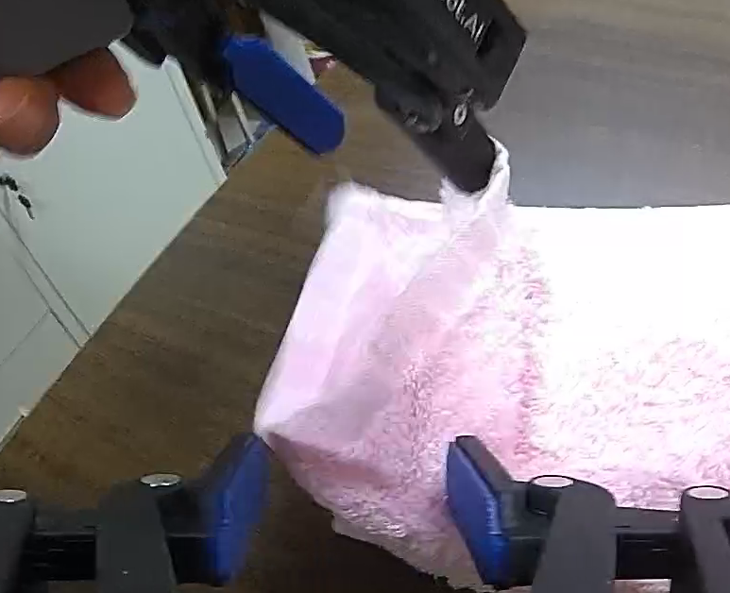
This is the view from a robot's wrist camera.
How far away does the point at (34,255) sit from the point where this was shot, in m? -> around 1.008 meters
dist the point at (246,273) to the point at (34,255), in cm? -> around 84.9 centimeters
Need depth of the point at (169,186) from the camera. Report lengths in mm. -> around 1208 millimeters
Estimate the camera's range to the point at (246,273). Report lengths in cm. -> around 29.5 centimeters
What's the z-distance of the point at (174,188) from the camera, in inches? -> around 48.1 inches
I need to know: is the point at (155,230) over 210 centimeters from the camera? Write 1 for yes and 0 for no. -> 0
